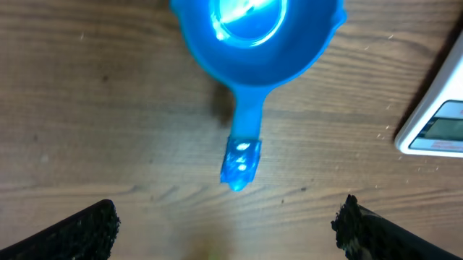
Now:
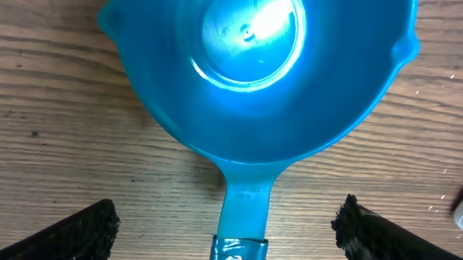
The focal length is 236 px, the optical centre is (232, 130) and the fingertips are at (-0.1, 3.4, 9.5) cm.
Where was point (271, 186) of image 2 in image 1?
[263, 100]
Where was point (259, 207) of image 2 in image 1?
[256, 116]
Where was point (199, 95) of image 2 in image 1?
[218, 48]
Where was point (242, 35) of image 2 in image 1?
[245, 7]
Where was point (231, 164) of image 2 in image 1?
[240, 86]
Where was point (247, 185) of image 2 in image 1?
[249, 99]
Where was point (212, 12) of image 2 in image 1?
out of view
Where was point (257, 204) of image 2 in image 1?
[255, 113]
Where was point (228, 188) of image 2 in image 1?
[238, 103]
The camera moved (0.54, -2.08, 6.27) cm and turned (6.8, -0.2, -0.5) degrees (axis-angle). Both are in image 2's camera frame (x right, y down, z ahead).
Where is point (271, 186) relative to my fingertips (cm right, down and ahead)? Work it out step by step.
In image 1: (263, 100)
Lens distortion: small
Corrected for the turn = (263, 100) rotated by (-6.8, 0.2, 0.5) degrees = (264, 128)
Parallax in y = 128 − 186 = -58 px
Pixels from centre = 128 − 130 = -2 px
Depth = (focal length × move down − pixels from centre × move ahead) ÷ parallax = (236 × (-2.08) − (-2) × 6.27) ÷ (-58) = (-490.88 − (-12.54)) ÷ (-58) = -478.34 ÷ (-58) = 8.2 cm
Right of the camera = (x − centre x) × depth ÷ focal length = (271 − 232) × 8.2 ÷ 236 = 1.4 cm
Down from the camera = (y − centre y) × depth ÷ focal length = (186 − 130) × 8.2 ÷ 236 = 1.9 cm
Offset = (right, down, depth) − fingertips = (1.4, 1.9, 8.2) − (-0.1, 3.4, 9.5) = (1.5, -1.5, -1.3) cm
Between the fingers? no
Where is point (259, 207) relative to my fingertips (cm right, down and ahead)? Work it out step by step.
In image 1: (256, 116)
Lens distortion: small
Corrected for the turn = (256, 116) rotated by (-6.8, 0.2, 0.5) degrees = (257, 144)
Parallax in y = 144 − 207 = -63 px
Pixels from centre = 144 − 130 = 14 px
Depth = (focal length × move down − pixels from centre × move ahead) ÷ parallax = (236 × (-2.08) − 14 × 6.27) ÷ (-63) = (-490.88 − 87.78) ÷ (-63) = -578.66 ÷ (-63) = 9.2 cm
Right of the camera = (x − centre x) × depth ÷ focal length = (259 − 232) × 9.2 ÷ 236 = 1.1 cm
Down from the camera = (y − centre y) × depth ÷ focal length = (207 − 130) × 9.2 ÷ 236 = 3.0 cm
Offset = (right, down, depth) − fingertips = (1.1, 3.0, 9.2) − (-0.1, 3.4, 9.5) = (1.2, -0.4, -0.3) cm
Between the fingers? yes
